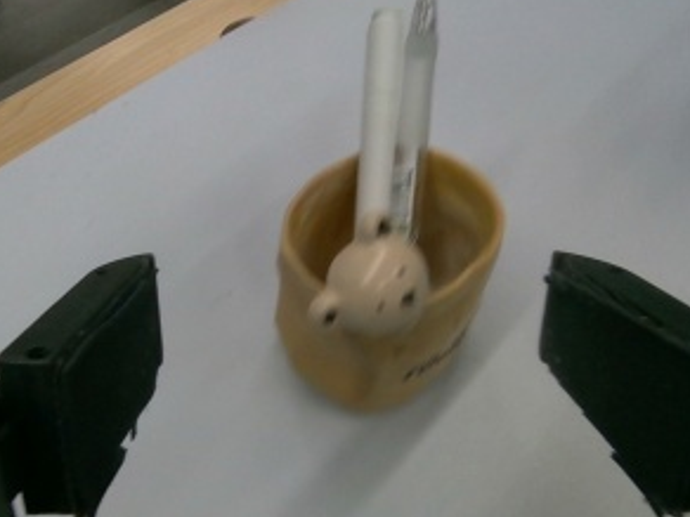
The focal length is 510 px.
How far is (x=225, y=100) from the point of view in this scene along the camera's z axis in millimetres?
331

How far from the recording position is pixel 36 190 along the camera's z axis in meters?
0.287

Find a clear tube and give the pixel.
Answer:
[414, 86]

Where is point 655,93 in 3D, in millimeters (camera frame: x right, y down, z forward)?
(191, -102, 333)

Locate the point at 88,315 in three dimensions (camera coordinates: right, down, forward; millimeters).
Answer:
(-37, 8, 71)

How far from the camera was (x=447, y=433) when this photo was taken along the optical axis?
0.700 feet

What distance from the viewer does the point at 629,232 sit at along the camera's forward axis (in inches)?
10.69

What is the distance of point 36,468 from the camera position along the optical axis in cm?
6.4

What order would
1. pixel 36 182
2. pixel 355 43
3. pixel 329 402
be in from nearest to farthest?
pixel 329 402
pixel 36 182
pixel 355 43

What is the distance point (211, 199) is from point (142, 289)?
206mm

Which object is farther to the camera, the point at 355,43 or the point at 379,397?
the point at 355,43

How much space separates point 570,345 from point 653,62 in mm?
339

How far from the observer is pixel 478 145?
1.009ft

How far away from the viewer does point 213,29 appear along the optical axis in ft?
1.364

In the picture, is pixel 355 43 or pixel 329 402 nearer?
pixel 329 402

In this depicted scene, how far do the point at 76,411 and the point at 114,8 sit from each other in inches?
72.76

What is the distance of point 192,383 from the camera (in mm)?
223

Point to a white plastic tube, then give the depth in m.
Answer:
[379, 116], 0.172 m

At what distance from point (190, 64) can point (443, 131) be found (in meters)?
0.183
